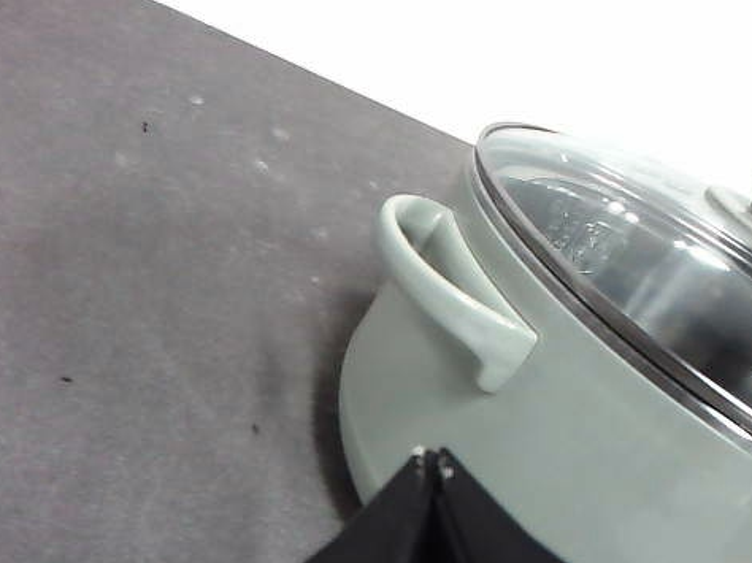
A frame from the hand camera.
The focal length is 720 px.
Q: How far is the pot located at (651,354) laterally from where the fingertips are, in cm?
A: 5.9 cm right
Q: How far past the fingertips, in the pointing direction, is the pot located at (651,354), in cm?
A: 6.4 cm
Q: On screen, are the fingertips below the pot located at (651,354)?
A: yes
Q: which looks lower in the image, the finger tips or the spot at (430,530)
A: the spot at (430,530)
